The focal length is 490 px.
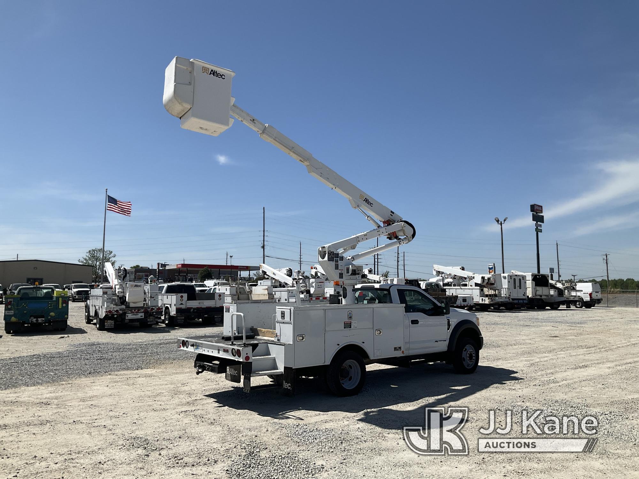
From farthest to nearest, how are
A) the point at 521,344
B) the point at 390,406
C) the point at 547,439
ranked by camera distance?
the point at 521,344 → the point at 390,406 → the point at 547,439

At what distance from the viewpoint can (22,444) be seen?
5.85 metres

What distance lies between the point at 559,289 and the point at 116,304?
36293 millimetres

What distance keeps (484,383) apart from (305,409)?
12.6 feet

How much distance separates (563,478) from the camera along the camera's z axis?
4785mm

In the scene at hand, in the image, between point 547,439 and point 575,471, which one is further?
point 547,439

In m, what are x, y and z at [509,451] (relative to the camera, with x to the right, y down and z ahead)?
(2.19, 2.44, 5.59)

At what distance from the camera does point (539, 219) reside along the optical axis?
56844 mm

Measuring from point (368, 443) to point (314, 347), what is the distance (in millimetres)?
2101

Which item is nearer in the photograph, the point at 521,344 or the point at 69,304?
the point at 521,344

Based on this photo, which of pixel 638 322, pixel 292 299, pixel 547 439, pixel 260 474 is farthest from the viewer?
pixel 638 322

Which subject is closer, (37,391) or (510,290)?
(37,391)

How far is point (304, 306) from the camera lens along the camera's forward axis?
793 cm

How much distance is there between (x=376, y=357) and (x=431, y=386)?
1359 mm

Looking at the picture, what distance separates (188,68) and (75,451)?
6.57m

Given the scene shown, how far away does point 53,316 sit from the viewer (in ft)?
62.4

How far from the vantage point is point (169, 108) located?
30.0ft

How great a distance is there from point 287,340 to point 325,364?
812 millimetres

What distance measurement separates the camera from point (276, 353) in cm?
763

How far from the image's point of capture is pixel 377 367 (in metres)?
11.1

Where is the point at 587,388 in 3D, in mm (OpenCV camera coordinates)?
(4924, 2734, 8930)

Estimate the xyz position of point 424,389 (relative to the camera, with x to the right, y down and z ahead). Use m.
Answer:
(1.92, 2.73, 8.84)

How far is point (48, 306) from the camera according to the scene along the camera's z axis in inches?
749
